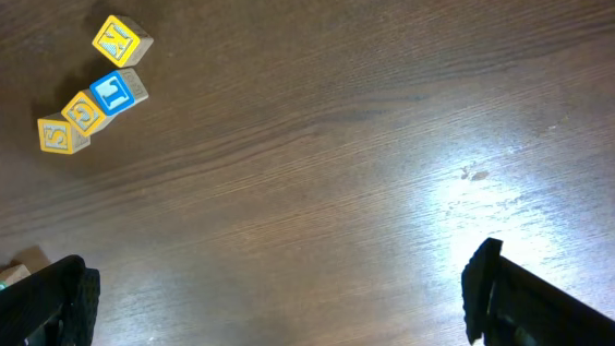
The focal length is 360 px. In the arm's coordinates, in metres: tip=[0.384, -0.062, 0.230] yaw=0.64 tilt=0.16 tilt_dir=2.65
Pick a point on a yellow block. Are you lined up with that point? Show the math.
Yellow block: at (117, 40)
Where the gripper would land: (282, 112)
Error right in the image ≈ -0.134 m
Error up in the image ≈ 0.063 m
Image right, in the arm's axes = (cos(yaw), sin(yaw)) = (cos(0.64), sin(0.64)) = (0.802, 0.597)
Image up, in the arm's axes = (-sin(yaw), cos(yaw)) = (-0.597, 0.802)
Move = error right · image right + error up · image up = -0.134 · (0.802, 0.597) + 0.063 · (-0.597, 0.802) = (-0.145, -0.029) m
Target = tip + move = (0.384, -0.062) + (-0.145, -0.029) = (0.239, -0.091) m
Length of the move = √((-0.145)² + (-0.029)²) = 0.148 m
Lined up (within 0.02 m)? 0.148 ≥ 0.02, so no
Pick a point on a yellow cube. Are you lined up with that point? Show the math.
Yellow cube: at (83, 111)
Where the gripper would land: (282, 112)
Error right in the image ≈ -0.173 m
Error up in the image ≈ 0.004 m
Image right, in the arm's axes = (cos(yaw), sin(yaw)) = (cos(0.64), sin(0.64)) = (0.802, 0.597)
Image up, in the arm's axes = (-sin(yaw), cos(yaw)) = (-0.597, 0.802)
Move = error right · image right + error up · image up = -0.173 · (0.802, 0.597) + 0.004 · (-0.597, 0.802) = (-0.141, -0.100) m
Target = tip + move = (0.384, -0.062) + (-0.141, -0.100) = (0.243, -0.162) m
Length of the move = √((-0.141)² + (-0.100)²) = 0.173 m
Lined up (within 0.02 m)? 0.173 ≥ 0.02, so no
